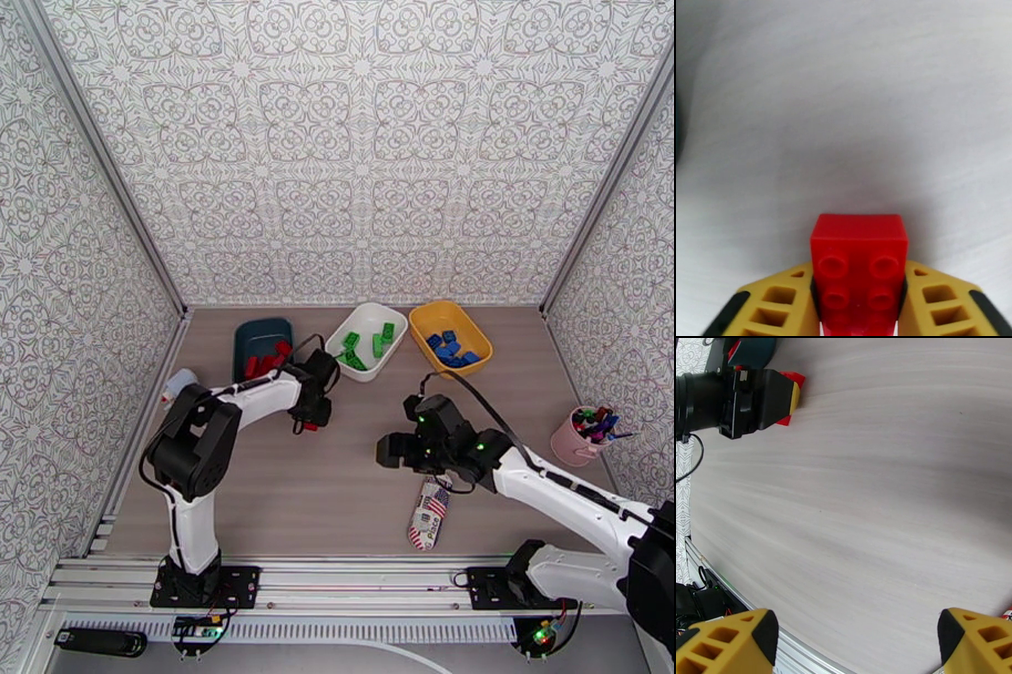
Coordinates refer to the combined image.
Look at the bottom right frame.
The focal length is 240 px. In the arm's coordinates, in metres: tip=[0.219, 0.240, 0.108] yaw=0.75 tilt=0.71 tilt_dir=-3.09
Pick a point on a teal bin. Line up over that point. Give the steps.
Teal bin: at (756, 348)
Going straight down, the gripper lands at: (933, 566)
Error right in the picture ≈ -0.200 m
Error up in the picture ≈ 0.258 m
Picture right, in the arm's axes = (cos(yaw), sin(yaw)) = (cos(0.75), sin(0.75)) = (0.732, 0.682)
Picture up, in the arm's axes = (-sin(yaw), cos(yaw)) = (-0.682, 0.732)
Move = error right × picture right + error up × picture up = -0.200 × (0.732, 0.682) + 0.258 × (-0.682, 0.732) = (-0.322, 0.052) m
Target = tip + move = (0.219, 0.240) + (-0.322, 0.052) = (-0.103, 0.292) m
Distance to move = √((-0.322)² + 0.052²) = 0.326 m
Lined up to begin with (within 0.02 m)? 0.326 ≥ 0.02, so no
